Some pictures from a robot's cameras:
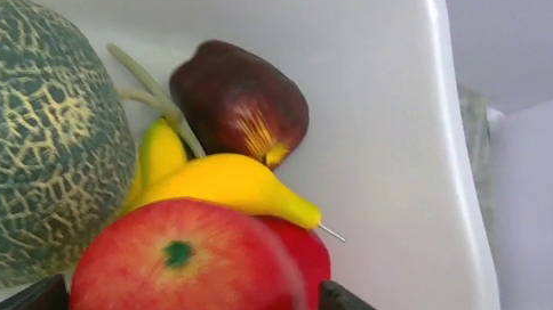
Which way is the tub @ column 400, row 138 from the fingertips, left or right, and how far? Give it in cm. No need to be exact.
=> 11 centimetres right
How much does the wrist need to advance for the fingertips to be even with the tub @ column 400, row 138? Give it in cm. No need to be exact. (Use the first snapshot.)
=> approximately 12 centimetres
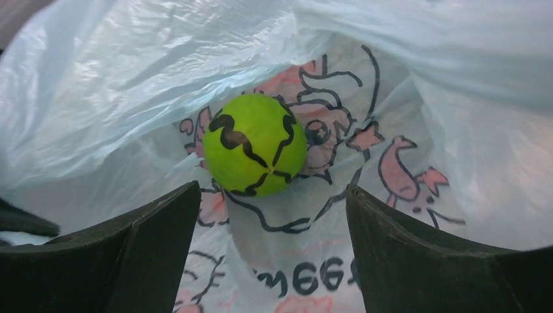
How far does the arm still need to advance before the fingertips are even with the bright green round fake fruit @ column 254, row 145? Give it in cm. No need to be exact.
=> approximately 5 centimetres
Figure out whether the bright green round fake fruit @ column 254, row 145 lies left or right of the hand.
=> left
